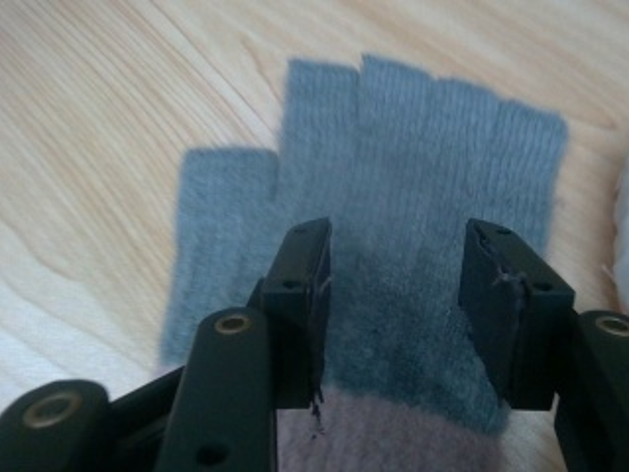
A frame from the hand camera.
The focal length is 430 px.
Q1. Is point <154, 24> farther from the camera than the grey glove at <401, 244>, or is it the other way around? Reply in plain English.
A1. The farther one is point <154, 24>.

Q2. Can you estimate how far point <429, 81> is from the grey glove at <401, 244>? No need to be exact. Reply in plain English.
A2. Best guess: 6 centimetres.

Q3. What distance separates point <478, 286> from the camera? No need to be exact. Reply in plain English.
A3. Looks like 9 centimetres.

